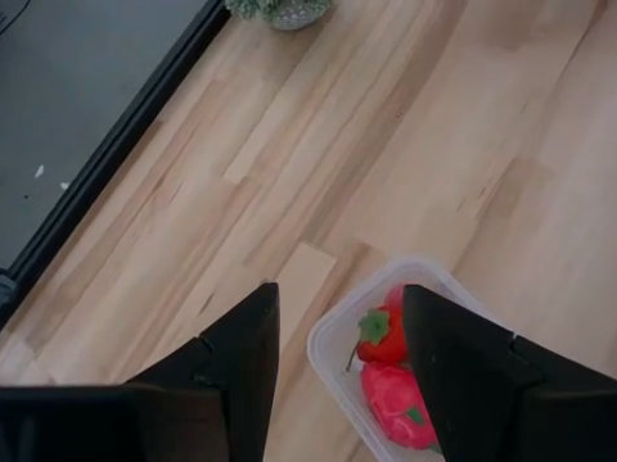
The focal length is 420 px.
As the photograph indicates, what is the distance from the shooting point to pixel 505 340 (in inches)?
2.84

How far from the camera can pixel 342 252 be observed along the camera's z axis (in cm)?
38.9

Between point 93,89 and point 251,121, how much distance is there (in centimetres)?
171.7

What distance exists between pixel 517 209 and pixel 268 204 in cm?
23.2

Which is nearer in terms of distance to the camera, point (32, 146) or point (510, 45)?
point (510, 45)

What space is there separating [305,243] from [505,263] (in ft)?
0.582

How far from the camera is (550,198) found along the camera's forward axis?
0.361m

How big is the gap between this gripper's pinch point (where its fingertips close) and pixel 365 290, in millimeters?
217

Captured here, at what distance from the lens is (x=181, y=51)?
1.679ft

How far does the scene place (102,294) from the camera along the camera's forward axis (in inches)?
17.14

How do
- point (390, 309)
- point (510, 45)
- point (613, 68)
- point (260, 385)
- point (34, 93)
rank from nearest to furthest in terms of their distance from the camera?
point (260, 385), point (390, 309), point (613, 68), point (510, 45), point (34, 93)

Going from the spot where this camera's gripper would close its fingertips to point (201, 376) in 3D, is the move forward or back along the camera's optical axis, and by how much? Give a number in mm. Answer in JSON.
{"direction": "back", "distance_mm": 49}

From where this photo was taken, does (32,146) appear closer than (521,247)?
No

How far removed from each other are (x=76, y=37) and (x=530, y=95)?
2244mm

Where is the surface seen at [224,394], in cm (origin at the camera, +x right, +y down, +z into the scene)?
(-1.2, 2.3, 5.8)

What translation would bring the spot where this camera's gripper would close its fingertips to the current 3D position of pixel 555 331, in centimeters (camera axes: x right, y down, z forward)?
(18.4, 5.9, 21.5)

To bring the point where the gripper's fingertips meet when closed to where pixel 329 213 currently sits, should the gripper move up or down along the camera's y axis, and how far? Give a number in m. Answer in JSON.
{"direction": "up", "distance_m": 0.037}

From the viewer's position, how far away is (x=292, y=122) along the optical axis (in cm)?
45.5

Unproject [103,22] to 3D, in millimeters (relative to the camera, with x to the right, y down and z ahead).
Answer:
(-995, -1013, 1998)

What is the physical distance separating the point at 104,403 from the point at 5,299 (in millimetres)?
514

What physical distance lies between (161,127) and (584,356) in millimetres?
481

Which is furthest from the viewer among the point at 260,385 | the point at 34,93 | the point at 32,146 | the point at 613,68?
the point at 34,93

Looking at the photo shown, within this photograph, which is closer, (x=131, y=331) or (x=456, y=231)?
(x=456, y=231)

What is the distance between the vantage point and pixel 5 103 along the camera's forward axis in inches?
76.52

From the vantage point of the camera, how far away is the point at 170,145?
0.485 metres

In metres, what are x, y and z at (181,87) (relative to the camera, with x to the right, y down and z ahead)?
(-0.157, -0.177, 0.513)

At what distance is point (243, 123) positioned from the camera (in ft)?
1.545
